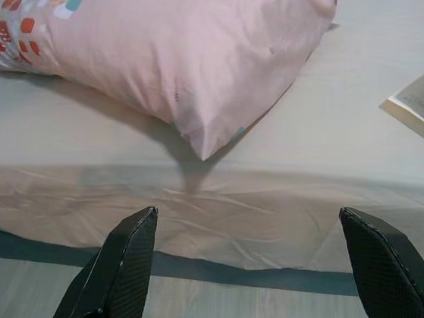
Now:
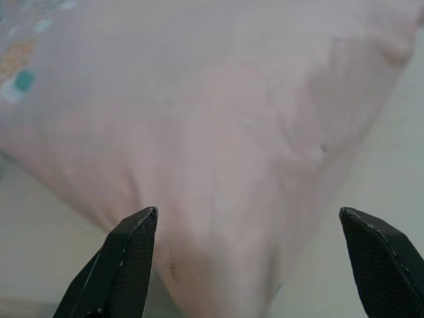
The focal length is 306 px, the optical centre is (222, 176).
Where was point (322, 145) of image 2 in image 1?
[270, 52]
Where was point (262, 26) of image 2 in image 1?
out of view
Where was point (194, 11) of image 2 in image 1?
out of view
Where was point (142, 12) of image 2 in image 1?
out of view
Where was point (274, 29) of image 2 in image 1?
out of view
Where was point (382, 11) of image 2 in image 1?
out of view
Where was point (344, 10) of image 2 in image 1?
out of view
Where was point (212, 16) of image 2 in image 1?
out of view
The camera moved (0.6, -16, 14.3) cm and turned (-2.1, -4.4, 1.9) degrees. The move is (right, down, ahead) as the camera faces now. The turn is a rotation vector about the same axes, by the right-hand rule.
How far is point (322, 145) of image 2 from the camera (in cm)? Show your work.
Match in image 1: (270, 52)
Lens distortion: small
With the camera's turn undone = (270, 52) rotated by (2.1, 4.4, -1.9) degrees = (291, 35)
Disparity in y = 35 - 145 = -110 px
Pixels from centre = 35 - 176 = -141 px
Depth = (focal length × move down - pixels from centre × move ahead) / disparity = (306 × (-16) - (-141) × 14.3) / (-110) = (-4896 - (-2016.3)) / (-110) = -2879.7 / (-110) = 26.2 cm
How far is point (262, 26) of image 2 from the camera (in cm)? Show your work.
Match in image 1: out of view, so can't triangulate
Estimated depth ≈ 26.8 cm
